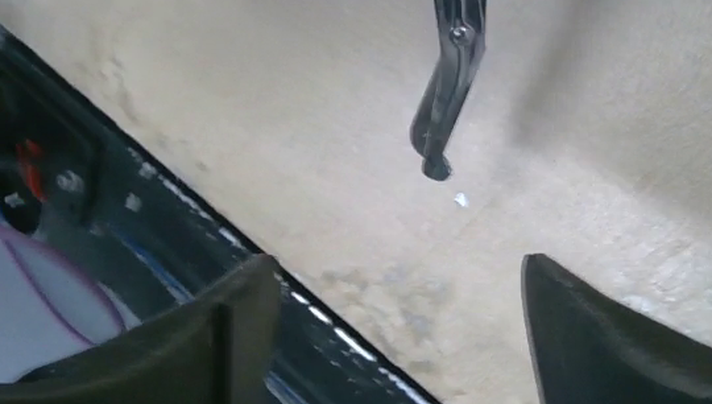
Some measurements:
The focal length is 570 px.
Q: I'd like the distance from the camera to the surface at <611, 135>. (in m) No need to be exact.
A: 0.20 m.
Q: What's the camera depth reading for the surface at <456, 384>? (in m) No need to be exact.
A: 0.27 m.
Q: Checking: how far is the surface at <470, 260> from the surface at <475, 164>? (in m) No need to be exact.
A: 0.04 m.
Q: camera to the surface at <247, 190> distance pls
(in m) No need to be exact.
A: 0.32 m.
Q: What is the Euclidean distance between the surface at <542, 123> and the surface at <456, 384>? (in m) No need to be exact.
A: 0.13 m.
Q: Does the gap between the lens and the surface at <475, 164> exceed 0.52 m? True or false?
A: False.
